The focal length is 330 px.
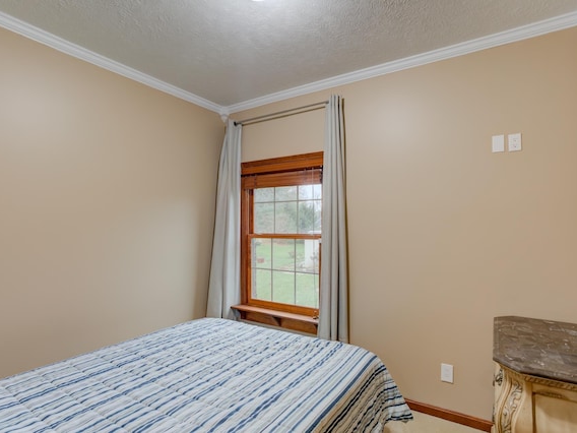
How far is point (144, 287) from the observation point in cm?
274

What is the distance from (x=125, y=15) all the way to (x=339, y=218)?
197 centimetres

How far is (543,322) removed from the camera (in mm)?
1908

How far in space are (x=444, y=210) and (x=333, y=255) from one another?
2.88 feet

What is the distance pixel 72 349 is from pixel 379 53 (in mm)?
3040

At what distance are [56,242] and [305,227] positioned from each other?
1.93 m

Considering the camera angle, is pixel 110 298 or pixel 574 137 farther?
pixel 110 298

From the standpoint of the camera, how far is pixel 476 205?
86.8 inches

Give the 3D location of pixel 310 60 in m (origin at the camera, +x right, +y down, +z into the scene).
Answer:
(0.17, -1.19, 2.48)

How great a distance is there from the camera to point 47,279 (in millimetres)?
2168

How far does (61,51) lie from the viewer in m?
2.25

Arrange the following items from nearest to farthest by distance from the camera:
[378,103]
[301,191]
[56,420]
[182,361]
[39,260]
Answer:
1. [56,420]
2. [182,361]
3. [39,260]
4. [378,103]
5. [301,191]

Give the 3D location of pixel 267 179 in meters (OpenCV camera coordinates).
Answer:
(-0.21, -0.37, 3.24)

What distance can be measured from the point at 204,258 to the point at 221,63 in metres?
1.81

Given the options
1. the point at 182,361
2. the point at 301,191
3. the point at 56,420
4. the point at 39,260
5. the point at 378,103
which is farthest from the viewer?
the point at 301,191

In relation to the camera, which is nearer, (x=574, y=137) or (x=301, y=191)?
(x=574, y=137)

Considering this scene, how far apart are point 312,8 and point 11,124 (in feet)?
6.47

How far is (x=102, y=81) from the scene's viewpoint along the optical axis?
2485 millimetres

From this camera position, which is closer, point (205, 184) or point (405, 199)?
point (405, 199)

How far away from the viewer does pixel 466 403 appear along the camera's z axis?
222cm

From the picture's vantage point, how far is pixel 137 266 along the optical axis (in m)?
2.69

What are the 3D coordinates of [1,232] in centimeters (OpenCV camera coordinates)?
(-175, 10, 198)

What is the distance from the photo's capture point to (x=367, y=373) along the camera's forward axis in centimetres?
171
